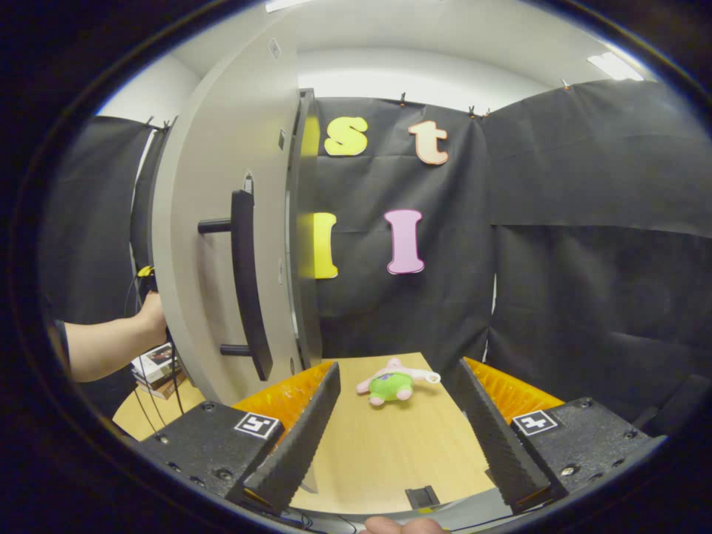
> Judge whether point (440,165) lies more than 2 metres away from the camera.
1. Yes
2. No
2
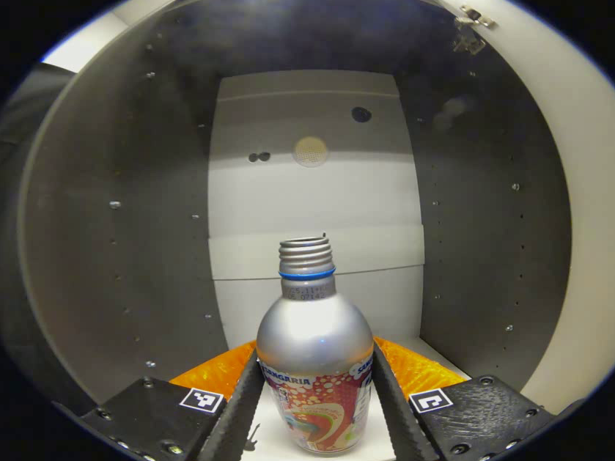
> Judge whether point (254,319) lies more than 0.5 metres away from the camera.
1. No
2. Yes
1
